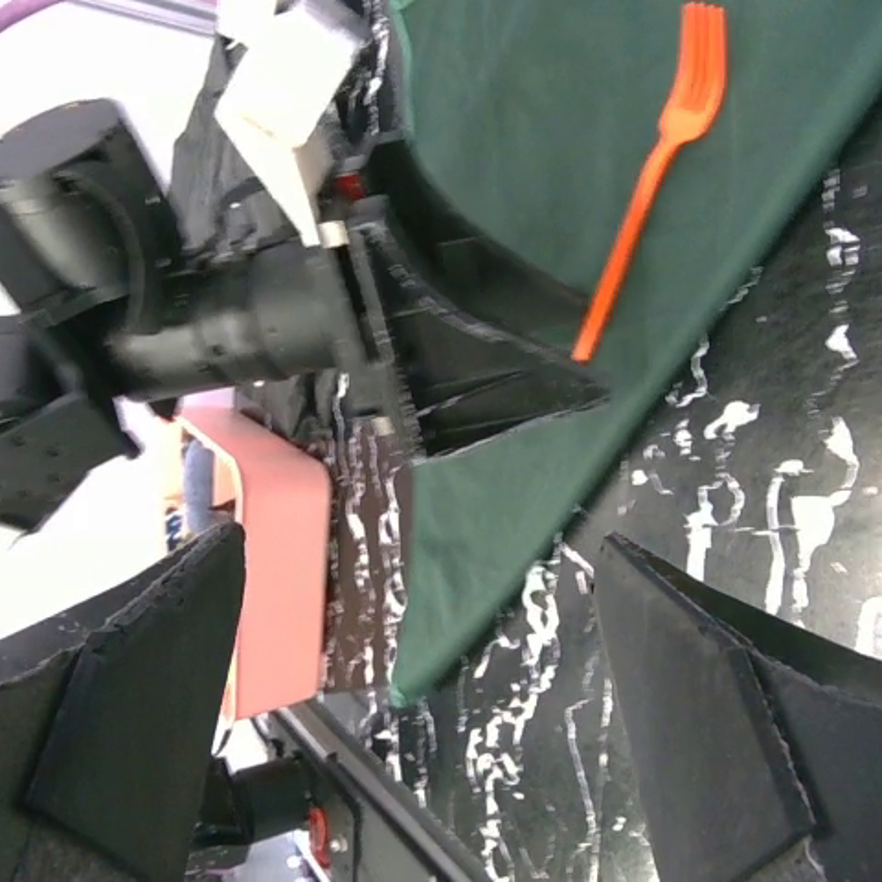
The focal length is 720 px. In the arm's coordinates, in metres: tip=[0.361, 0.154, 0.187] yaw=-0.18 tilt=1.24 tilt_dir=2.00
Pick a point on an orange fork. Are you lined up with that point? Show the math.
Orange fork: pixel (699, 87)
Going straight down, the gripper lands at: (859, 508)
Error right in the picture ~ -0.049 m
Error up in the picture ~ 0.162 m
Picture right, in the arm's axes = (cos(yaw), sin(yaw)) = (cos(-0.18), sin(-0.18)) = (0.984, -0.179)
Picture up, in the arm's axes = (-sin(yaw), cos(yaw)) = (0.179, 0.984)
Move = error right * picture right + error up * picture up = -0.049 * (0.984, -0.179) + 0.162 * (0.179, 0.984) = (-0.019, 0.168) m
Goal = tip + move = (0.361, 0.154) + (-0.019, 0.168) = (0.342, 0.322) m
Length of the move = sqrt((-0.019)**2 + 0.168**2) = 0.169 m
Lined up (within 0.02 m)? 0.169 >= 0.02, so no
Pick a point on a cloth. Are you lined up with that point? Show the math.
Cloth: pixel (531, 96)
Going straight down, the gripper lands at: (859, 508)
Error right in the picture ~ -0.154 m
Error up in the picture ~ 0.206 m
Picture right, in the arm's axes = (cos(yaw), sin(yaw)) = (cos(-0.18), sin(-0.18)) = (0.984, -0.179)
Picture up, in the arm's axes = (-sin(yaw), cos(yaw)) = (0.179, 0.984)
Move = error right * picture right + error up * picture up = -0.154 * (0.984, -0.179) + 0.206 * (0.179, 0.984) = (-0.115, 0.230) m
Goal = tip + move = (0.361, 0.154) + (-0.115, 0.230) = (0.246, 0.384) m
Length of the move = sqrt((-0.115)**2 + 0.230**2) = 0.257 m
Lined up (within 0.02 m)? 0.257 >= 0.02, so no
